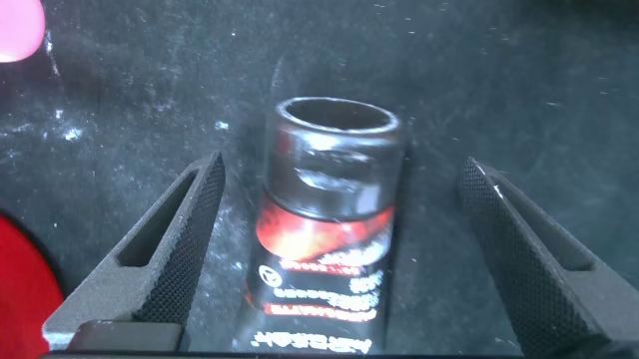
Tell me whether the spot at [523, 14] is closer to the camera than the spot at [549, 263]. Reply YES or NO. Answer: NO
Can you tell how far the spot at [458, 305] is from the camera? Answer: Approximately 162mm
Tell me: the spot at [251, 208] or the spot at [212, 171], which is nearer the camera? Answer: The spot at [212, 171]
